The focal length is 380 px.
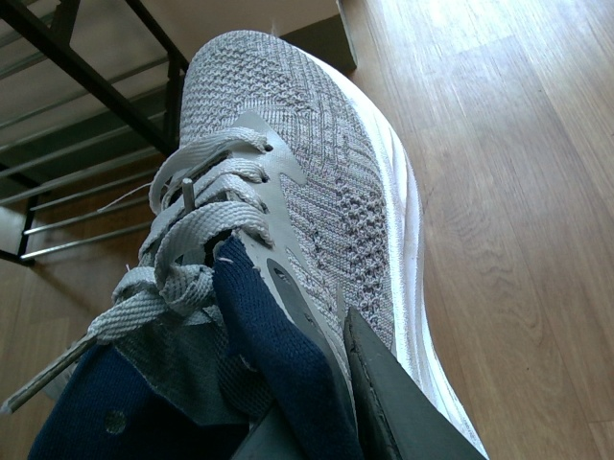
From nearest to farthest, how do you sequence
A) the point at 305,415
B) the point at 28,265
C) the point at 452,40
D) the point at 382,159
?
the point at 305,415, the point at 382,159, the point at 452,40, the point at 28,265

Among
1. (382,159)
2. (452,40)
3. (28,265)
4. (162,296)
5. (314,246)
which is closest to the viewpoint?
(162,296)

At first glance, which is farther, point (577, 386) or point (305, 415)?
point (577, 386)

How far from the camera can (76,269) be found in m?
0.842

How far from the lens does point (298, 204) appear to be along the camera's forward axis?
0.121m

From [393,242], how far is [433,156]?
518mm

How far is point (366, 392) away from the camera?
0.069 meters

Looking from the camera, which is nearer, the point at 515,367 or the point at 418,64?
the point at 515,367

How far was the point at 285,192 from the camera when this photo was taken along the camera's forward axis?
0.120m

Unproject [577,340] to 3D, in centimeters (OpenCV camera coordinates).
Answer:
(33.9, 13.3, 47.5)

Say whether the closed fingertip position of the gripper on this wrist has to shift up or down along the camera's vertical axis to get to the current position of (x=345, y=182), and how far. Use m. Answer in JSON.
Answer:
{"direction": "up", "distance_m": 0.041}

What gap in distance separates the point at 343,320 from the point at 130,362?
2.19 inches

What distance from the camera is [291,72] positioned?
16.2 centimetres

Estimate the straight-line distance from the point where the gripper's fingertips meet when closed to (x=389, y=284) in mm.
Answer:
32

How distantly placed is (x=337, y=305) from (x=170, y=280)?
0.046 m

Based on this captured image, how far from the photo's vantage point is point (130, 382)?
9.6cm

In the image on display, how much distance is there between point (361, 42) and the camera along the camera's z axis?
0.747 metres

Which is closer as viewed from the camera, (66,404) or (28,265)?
(66,404)

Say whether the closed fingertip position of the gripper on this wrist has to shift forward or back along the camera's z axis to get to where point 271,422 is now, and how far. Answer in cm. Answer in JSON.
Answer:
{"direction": "back", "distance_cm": 4.0}

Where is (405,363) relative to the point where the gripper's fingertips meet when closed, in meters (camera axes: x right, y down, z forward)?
(0.022, 0.017, 0.016)

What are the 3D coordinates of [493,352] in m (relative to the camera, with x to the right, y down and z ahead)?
(0.246, 0.155, 0.500)

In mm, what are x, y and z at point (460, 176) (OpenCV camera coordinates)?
(233, -88, 581)

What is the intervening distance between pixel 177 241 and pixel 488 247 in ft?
1.745

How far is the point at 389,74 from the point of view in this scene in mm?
691

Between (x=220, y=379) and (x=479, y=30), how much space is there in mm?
768

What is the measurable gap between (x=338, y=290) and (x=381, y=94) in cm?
63.8

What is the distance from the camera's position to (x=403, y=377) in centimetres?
7.1
